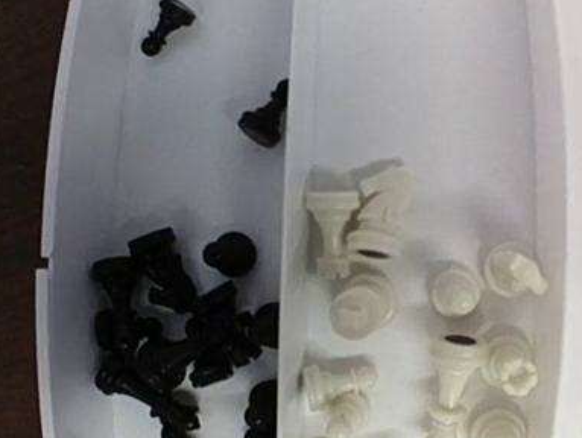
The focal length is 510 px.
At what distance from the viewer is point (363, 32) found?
0.574 ft

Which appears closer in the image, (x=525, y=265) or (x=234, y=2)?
(x=525, y=265)

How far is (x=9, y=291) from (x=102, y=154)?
8.5 centimetres

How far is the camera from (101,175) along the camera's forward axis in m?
0.18

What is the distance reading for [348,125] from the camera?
17.4cm

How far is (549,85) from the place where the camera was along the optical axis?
0.14m

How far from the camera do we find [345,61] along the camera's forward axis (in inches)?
6.92

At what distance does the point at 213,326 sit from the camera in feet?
0.53

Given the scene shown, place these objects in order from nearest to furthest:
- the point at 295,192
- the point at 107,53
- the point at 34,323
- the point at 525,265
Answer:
the point at 525,265
the point at 295,192
the point at 107,53
the point at 34,323

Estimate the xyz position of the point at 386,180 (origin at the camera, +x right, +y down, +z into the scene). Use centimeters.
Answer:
(3.1, -1.3, 16.4)

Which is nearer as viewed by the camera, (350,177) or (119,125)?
(350,177)

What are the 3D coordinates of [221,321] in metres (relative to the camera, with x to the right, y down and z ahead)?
(-0.023, 0.033, 0.163)

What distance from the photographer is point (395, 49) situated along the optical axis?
17.2cm

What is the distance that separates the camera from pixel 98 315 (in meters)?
0.18

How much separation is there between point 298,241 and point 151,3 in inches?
4.81

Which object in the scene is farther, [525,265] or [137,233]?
[137,233]

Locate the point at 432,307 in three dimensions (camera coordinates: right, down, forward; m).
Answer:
(0.046, 0.029, 0.162)

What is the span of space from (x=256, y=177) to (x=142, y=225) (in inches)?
1.92

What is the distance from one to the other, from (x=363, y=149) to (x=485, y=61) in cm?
5.4

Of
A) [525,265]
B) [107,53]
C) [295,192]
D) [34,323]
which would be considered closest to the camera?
[525,265]

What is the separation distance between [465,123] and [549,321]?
0.07 metres

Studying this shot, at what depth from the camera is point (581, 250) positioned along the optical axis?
153 millimetres

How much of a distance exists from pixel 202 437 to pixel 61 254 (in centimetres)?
8.4
